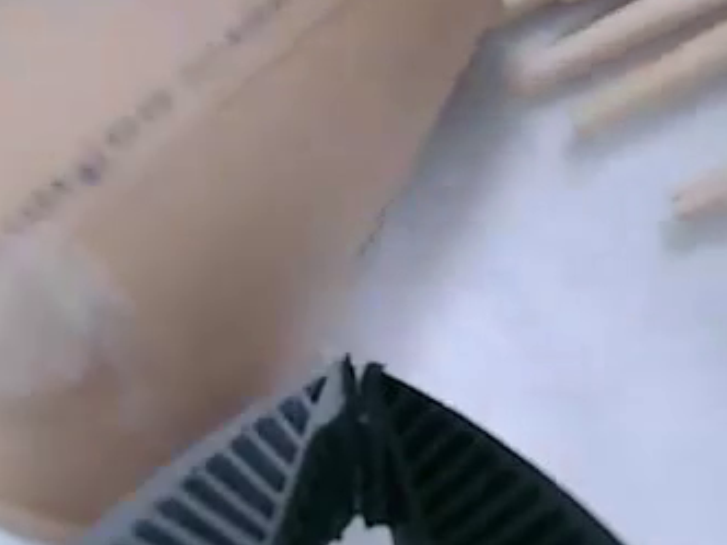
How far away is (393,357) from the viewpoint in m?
0.157

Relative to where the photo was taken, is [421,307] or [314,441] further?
[421,307]

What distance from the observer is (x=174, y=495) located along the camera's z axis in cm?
10.6

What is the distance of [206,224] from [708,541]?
3.14 inches

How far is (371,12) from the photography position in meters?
0.115

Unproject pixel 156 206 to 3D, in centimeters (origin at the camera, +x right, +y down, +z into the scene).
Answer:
(-2.3, -0.8, 11.4)

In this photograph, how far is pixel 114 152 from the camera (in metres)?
0.112

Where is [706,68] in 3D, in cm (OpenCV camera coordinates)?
(4.8, -2.8, 13.5)

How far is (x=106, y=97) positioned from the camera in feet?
0.365

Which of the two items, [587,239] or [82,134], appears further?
[587,239]

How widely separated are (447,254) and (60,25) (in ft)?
0.222

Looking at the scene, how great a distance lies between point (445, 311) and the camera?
0.153m

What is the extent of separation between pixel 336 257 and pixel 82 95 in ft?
0.122

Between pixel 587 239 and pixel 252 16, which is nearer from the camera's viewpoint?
pixel 252 16

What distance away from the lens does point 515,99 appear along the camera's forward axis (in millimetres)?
149

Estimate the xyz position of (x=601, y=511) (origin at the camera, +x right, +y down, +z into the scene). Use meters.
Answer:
(0.034, 0.034, 0.142)

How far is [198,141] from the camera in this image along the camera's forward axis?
113mm

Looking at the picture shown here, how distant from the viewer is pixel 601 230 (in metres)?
0.143

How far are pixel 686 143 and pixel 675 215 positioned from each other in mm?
10

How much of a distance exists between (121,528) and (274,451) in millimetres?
20

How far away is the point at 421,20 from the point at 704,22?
0.045m
